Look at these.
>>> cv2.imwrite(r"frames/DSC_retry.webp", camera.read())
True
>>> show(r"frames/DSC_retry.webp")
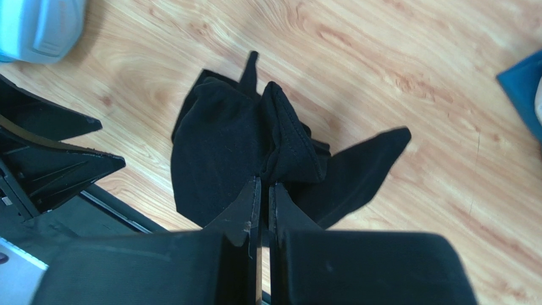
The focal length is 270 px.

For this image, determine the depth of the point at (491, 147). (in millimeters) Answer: 376 millimeters
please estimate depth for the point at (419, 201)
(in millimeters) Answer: 387 millimeters
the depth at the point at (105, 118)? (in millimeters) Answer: 394 millimeters
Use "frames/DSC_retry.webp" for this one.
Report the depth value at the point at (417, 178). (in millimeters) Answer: 384 millimeters
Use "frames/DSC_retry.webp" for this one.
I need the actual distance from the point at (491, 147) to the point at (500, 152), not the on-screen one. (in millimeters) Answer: 15 millimeters
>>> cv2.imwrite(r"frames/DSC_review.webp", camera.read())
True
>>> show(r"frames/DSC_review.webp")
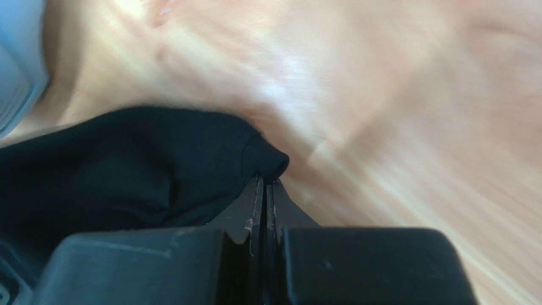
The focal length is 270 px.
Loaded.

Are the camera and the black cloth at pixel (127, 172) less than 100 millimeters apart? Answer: No
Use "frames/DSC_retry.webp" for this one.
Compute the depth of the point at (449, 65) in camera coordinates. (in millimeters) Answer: 369 millimeters
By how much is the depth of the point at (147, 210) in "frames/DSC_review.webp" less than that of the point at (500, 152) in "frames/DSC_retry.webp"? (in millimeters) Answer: 178 millimeters
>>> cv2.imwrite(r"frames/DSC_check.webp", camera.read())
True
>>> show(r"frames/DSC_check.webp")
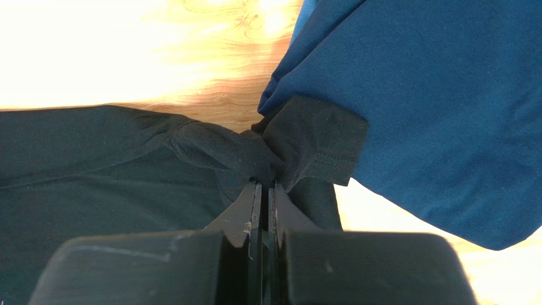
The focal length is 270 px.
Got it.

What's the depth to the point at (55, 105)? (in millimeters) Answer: 265 millimeters
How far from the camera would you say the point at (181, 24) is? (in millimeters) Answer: 244 millimeters
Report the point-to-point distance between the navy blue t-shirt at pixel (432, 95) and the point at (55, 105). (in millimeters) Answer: 330 millimeters
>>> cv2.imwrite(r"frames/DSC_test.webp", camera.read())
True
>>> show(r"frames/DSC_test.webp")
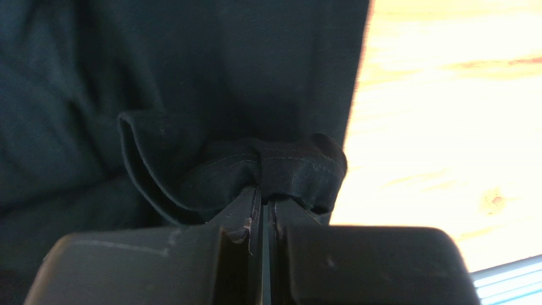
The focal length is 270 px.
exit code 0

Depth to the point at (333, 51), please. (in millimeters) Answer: 169 millimeters
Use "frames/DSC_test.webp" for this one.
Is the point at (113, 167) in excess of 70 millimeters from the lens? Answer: Yes
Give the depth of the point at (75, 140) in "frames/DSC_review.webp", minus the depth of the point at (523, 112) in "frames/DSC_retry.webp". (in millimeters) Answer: -167 millimeters
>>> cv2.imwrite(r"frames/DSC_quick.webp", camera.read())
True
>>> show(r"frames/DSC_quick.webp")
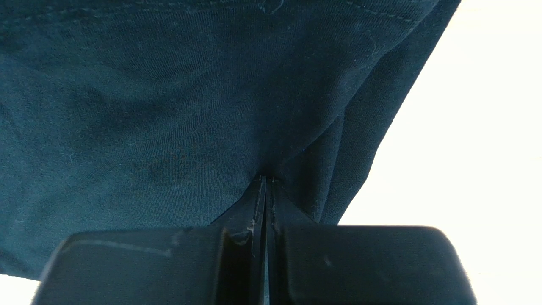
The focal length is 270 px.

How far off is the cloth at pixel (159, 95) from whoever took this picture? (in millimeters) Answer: 123 millimeters
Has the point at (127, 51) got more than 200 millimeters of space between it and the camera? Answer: No
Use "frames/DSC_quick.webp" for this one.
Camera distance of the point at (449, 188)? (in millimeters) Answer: 153 millimeters
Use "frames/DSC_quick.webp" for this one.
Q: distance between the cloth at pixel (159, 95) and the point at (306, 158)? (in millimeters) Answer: 76 millimeters
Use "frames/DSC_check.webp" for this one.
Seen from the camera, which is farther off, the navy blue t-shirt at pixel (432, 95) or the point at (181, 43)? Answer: The point at (181, 43)
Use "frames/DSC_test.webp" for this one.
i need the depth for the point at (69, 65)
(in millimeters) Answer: 140 millimeters
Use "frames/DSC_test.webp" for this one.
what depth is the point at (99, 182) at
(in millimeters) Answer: 173 millimeters
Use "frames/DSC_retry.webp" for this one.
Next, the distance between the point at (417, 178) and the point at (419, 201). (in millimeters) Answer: 34 millimeters
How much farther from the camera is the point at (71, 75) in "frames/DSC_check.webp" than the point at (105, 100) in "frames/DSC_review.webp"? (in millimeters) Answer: 58 millimeters
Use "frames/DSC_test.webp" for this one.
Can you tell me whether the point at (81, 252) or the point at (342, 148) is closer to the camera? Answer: The point at (81, 252)
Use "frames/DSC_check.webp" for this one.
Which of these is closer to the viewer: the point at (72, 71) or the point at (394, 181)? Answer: The point at (394, 181)
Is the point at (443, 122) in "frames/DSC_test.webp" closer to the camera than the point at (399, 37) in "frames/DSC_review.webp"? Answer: No
